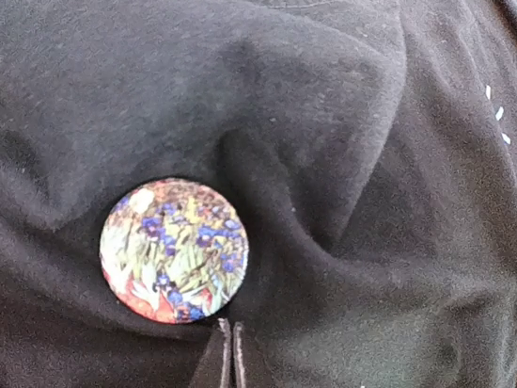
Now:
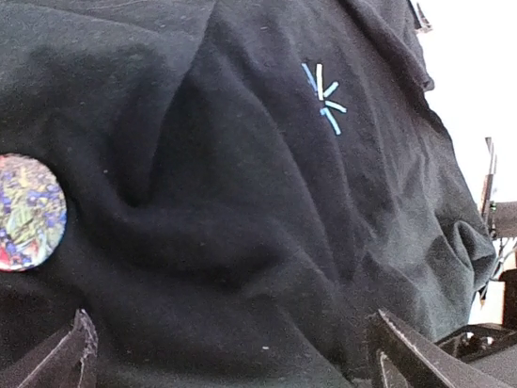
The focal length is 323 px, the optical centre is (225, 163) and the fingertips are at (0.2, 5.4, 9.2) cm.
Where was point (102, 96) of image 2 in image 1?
[302, 117]
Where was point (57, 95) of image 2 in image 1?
[244, 110]
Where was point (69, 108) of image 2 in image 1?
[253, 126]
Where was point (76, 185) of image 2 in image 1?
[258, 222]
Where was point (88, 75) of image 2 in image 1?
[292, 89]
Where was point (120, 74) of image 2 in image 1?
[333, 94]
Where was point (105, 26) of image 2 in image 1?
[317, 29]
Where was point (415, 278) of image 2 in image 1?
out of view
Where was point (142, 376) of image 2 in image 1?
out of view
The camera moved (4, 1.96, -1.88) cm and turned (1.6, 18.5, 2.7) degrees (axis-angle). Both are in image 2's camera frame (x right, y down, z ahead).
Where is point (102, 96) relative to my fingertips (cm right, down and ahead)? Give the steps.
In image 1: (302, 117)
Lens distortion: too large to triangulate
Depth by eye ≈ 12.4 cm
Right of the camera ≈ -5.0 cm
Down from the camera ≈ -2.7 cm
Offset = (right, down, depth) - fingertips = (-5.0, -2.7, 12.4) - (0.2, 5.4, 9.2) = (-5.2, -8.1, 3.2) cm
Between the fingers? no
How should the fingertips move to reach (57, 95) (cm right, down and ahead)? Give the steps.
In image 1: (244, 110)
Lens distortion: too large to triangulate
Depth by eye ≈ 11.4 cm
Right of the camera ≈ -6.6 cm
Down from the camera ≈ -2.7 cm
Offset = (right, down, depth) - fingertips = (-6.6, -2.7, 11.4) - (0.2, 5.4, 9.2) = (-6.8, -8.1, 2.2) cm
Between the fingers? no
